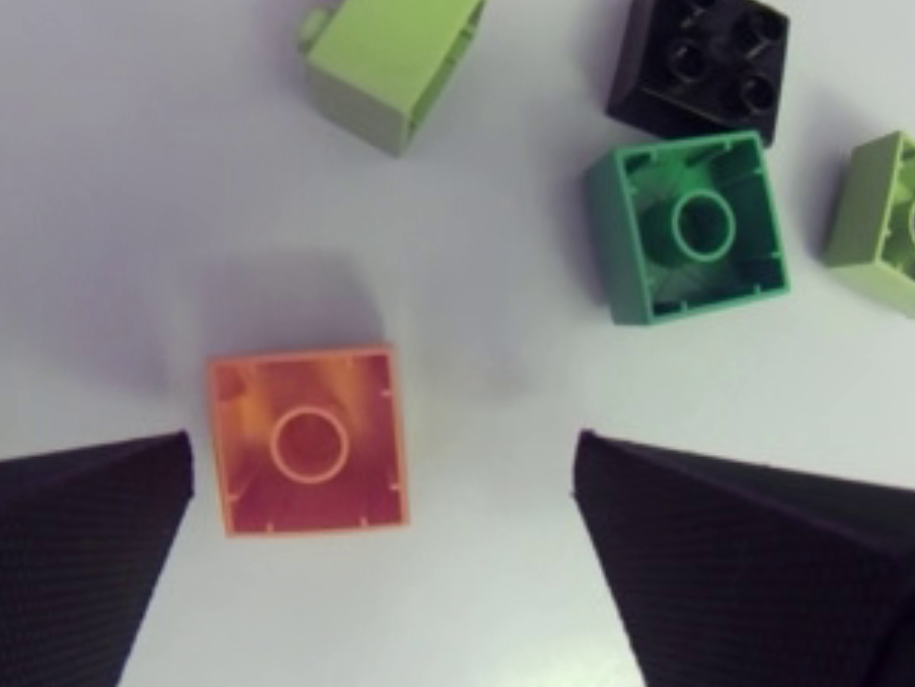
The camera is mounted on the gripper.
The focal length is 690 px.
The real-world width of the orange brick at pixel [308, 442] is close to 3.2 cm.
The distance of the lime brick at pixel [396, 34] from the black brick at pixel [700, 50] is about 5.9 cm.
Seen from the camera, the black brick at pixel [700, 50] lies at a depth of 11.8 cm.
